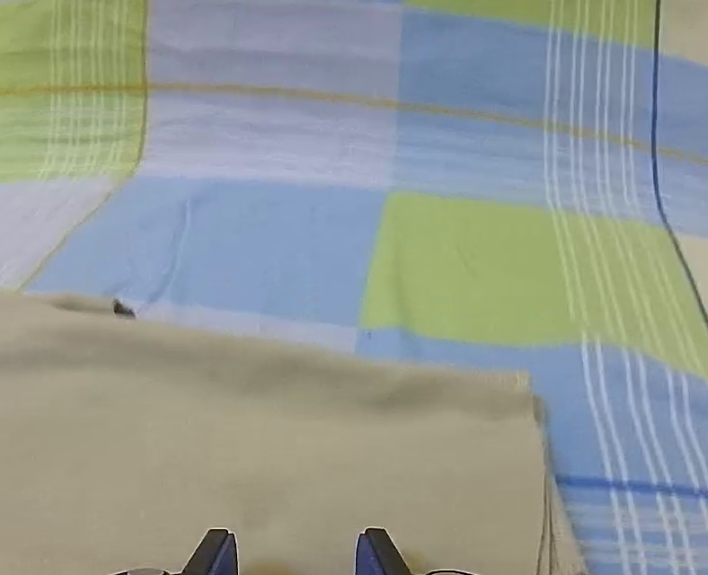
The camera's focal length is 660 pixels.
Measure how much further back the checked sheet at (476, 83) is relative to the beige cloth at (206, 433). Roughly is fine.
0.23 m

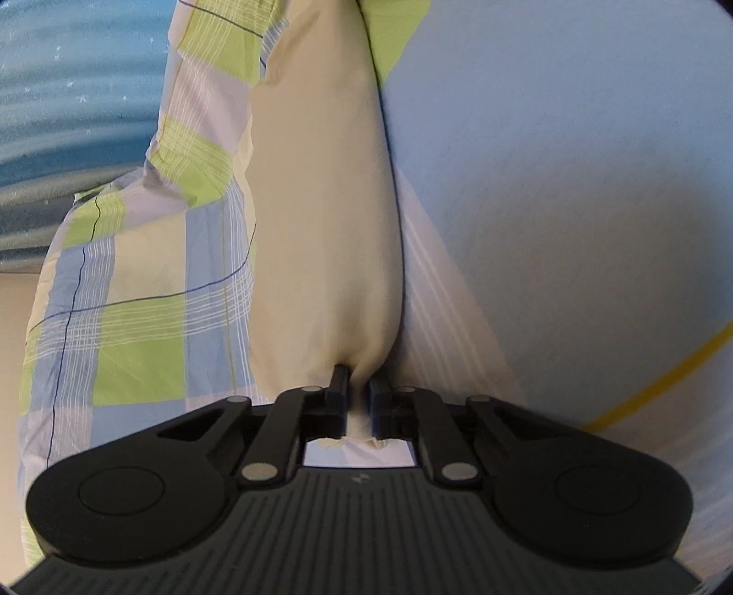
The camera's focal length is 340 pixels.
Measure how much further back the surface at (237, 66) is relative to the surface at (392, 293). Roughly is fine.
0.28 m

